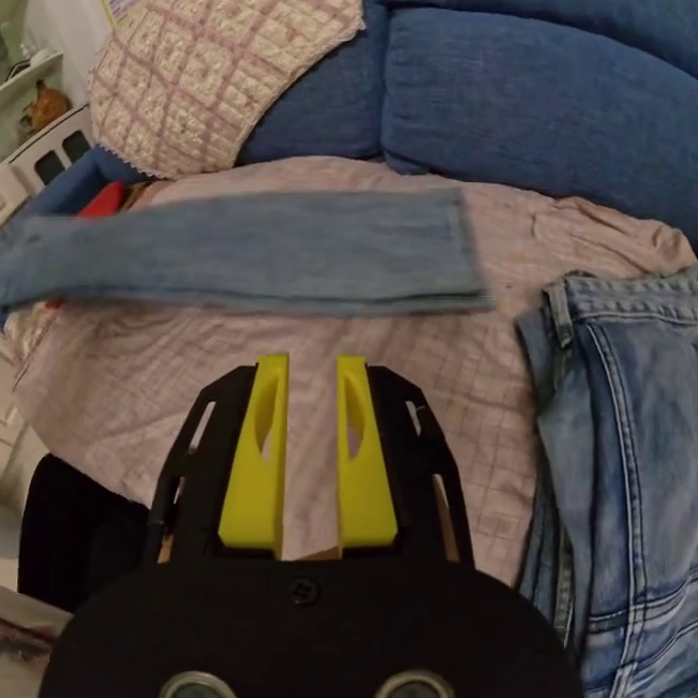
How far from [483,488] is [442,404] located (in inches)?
3.41

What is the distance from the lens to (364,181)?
50.6cm

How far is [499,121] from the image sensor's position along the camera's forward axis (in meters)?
0.350

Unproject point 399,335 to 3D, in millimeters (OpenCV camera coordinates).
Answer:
(55, -16, 327)

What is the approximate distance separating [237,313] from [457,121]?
0.440m

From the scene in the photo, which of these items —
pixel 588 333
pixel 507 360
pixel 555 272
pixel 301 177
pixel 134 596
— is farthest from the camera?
pixel 301 177

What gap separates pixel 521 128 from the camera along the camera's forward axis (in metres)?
0.342

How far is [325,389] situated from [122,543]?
310 mm

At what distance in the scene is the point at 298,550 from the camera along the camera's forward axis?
0.743ft

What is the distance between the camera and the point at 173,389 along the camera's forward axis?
333 millimetres

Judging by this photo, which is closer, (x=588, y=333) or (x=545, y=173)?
(x=588, y=333)

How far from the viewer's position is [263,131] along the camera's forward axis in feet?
1.722

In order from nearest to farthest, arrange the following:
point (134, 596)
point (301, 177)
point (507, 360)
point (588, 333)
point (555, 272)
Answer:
point (134, 596), point (588, 333), point (507, 360), point (555, 272), point (301, 177)

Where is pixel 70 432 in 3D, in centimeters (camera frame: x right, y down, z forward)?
(-41.6, 12.0, 32.1)

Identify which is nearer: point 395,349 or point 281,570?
point 281,570

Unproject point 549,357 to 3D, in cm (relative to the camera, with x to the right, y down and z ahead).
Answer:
(19.1, 0.6, 25.4)

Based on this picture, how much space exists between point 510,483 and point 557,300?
17.1cm

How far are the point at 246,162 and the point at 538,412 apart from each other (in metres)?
0.737

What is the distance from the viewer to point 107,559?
23.1 centimetres

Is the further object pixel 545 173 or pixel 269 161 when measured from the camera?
pixel 269 161

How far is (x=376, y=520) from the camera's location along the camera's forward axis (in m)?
0.063

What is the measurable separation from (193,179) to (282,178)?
0.972 ft

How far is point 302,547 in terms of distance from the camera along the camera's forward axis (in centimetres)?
22.8
